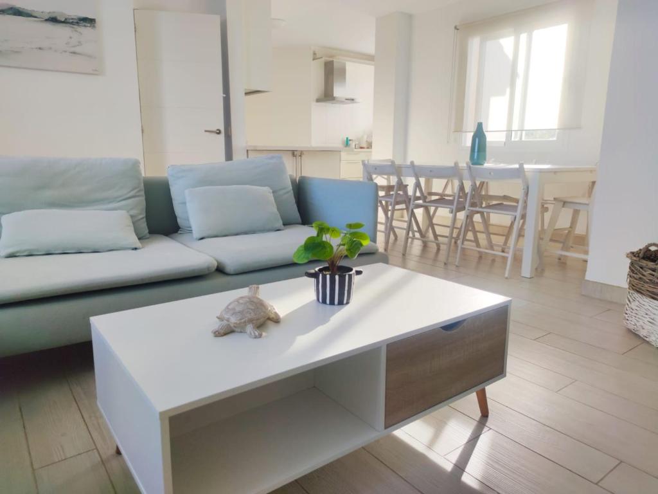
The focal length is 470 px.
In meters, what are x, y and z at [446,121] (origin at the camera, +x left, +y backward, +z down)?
(-1.38, -5.50, -1.47)

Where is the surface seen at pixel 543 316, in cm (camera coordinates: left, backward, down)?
(-113, -247, 36)

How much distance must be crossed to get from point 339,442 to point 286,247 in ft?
3.94

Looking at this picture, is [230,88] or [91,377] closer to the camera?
[91,377]

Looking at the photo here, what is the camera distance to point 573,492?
3.83ft

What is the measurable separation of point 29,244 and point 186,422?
1.23 metres

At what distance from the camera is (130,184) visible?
7.66ft

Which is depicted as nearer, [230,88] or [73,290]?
[73,290]

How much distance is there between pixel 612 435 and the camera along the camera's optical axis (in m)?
1.41

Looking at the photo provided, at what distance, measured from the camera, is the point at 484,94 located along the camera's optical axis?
5.14 metres

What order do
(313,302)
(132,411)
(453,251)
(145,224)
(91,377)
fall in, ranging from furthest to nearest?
(453,251)
(145,224)
(91,377)
(313,302)
(132,411)

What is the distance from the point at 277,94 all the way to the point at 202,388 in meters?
7.25

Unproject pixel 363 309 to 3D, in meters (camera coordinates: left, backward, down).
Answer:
(-0.10, -1.34, 0.18)

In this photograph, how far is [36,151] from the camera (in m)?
3.57

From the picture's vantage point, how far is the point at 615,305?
264 cm

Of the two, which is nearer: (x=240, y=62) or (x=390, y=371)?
(x=390, y=371)

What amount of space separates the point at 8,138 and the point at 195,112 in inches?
57.7

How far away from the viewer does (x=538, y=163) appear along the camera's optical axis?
4.70m

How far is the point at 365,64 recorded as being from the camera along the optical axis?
7.90 meters

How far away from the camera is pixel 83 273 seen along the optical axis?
170 cm

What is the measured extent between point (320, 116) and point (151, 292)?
250 inches

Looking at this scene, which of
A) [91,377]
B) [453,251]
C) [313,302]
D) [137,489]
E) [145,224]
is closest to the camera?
[137,489]

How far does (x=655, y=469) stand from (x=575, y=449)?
19 cm
